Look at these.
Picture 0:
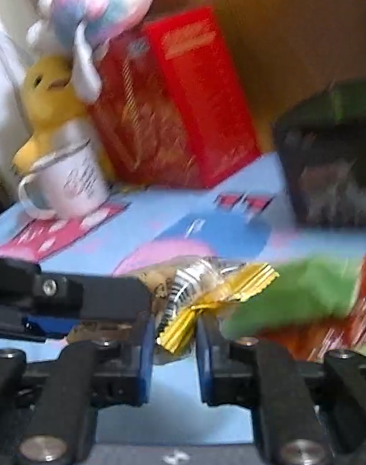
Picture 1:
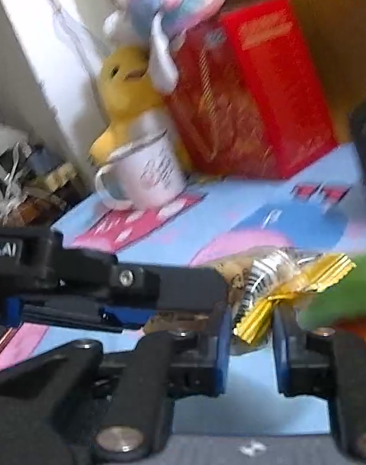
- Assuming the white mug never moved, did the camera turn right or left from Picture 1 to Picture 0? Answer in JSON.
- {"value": "right"}
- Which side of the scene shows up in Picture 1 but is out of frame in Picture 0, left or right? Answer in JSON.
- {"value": "left"}
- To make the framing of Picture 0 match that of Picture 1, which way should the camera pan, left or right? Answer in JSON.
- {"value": "left"}
